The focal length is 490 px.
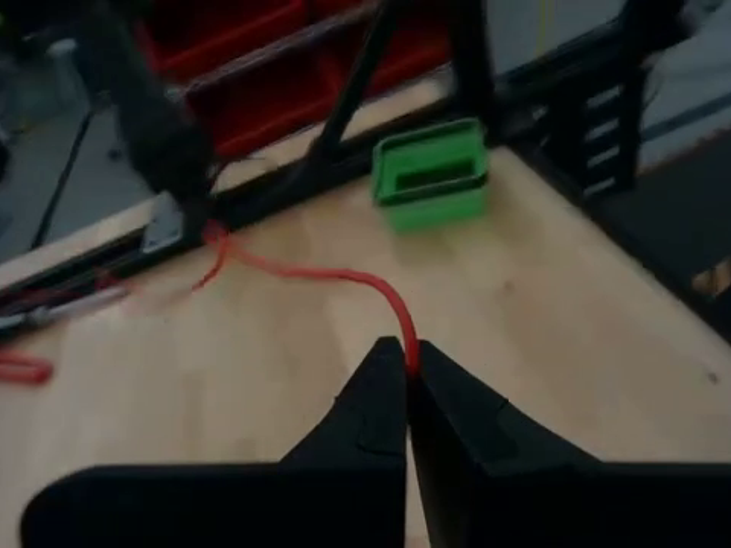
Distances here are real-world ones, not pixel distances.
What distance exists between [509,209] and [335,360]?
0.740 feet

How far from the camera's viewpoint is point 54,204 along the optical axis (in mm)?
2932

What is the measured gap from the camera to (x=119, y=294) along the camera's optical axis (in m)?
0.587

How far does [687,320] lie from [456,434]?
1.152 ft

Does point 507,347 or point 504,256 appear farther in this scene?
point 504,256

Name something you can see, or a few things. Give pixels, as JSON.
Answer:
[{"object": "red strand", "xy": [334, 274]}]

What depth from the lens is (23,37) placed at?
10.11 inches

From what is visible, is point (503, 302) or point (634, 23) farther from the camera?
point (634, 23)

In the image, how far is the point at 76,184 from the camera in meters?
3.042

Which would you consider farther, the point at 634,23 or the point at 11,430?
the point at 634,23

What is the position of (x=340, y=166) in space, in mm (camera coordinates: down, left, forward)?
(-131, 31, 604)

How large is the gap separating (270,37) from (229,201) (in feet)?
4.525

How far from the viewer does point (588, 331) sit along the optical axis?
363mm

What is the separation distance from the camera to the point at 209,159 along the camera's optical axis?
57.1 cm

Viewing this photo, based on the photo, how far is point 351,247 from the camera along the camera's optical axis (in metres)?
0.519

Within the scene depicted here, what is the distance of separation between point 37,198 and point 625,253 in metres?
3.488

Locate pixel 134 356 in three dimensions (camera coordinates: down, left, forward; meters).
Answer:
(0.085, 0.236, 0.501)

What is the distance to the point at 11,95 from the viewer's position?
13.983 ft
